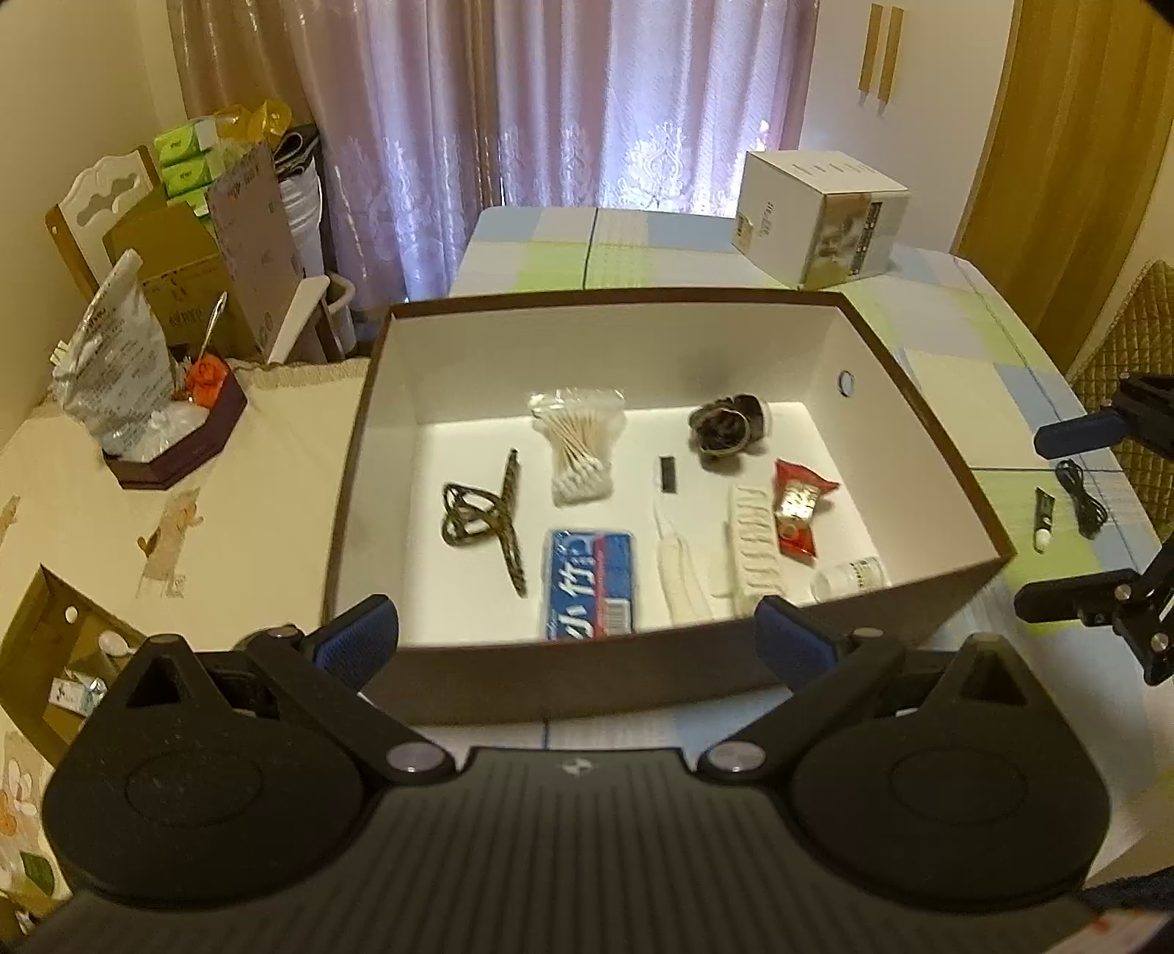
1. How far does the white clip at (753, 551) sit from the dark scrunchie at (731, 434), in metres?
approximately 0.109 metres
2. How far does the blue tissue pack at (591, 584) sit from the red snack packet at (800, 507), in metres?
approximately 0.159 metres
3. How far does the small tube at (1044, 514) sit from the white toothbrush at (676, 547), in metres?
approximately 0.371 metres
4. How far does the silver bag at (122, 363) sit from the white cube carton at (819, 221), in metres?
approximately 1.106 metres
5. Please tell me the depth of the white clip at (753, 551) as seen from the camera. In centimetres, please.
approximately 31.3 centimetres
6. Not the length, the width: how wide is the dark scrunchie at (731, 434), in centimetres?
approximately 5.9 centimetres
